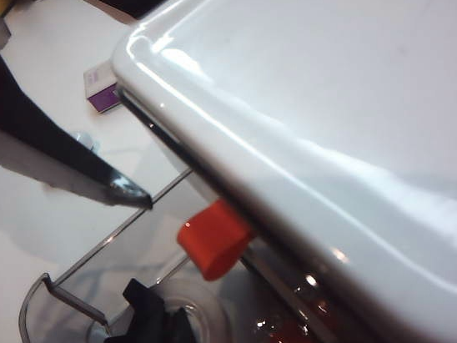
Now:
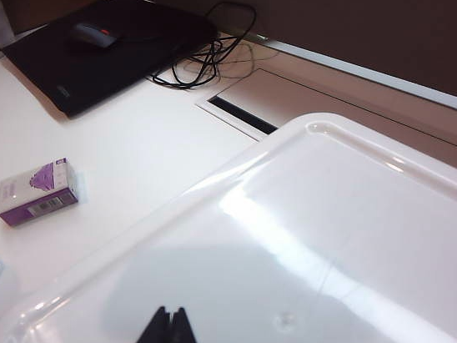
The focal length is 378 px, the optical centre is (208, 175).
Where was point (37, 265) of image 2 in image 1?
[130, 138]
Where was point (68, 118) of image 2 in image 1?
[135, 18]
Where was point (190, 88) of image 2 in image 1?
out of view
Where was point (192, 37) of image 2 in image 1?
out of view
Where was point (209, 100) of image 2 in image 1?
out of view
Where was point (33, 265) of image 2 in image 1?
[126, 139]
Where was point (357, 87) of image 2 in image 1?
out of view
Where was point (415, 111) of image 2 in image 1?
out of view
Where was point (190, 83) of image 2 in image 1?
out of view
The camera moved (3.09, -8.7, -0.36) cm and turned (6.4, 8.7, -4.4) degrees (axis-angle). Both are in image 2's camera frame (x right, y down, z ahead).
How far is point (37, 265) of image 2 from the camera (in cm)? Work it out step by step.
Same point in image 1: (130, 138)
Lens distortion: small
Without the rotation = (130, 138) rotated by (-6.4, -8.7, 4.4) degrees = (70, 171)
Parallax in y = 171 - 265 = -94 px
Pixels from centre = 171 - 175 = -4 px
Depth = (focal length * move down - pixels from centre * move ahead) / parallax = (378 * (-8.7) - (-4) * (-0.36)) / (-94) = (-3288.6 - 1.44) / (-94) = -3290.04 / (-94) = 35.0 cm
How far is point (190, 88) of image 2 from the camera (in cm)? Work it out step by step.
Same point in image 1: out of view, so can't triangulate
Depth by eye ≈ 52.1 cm
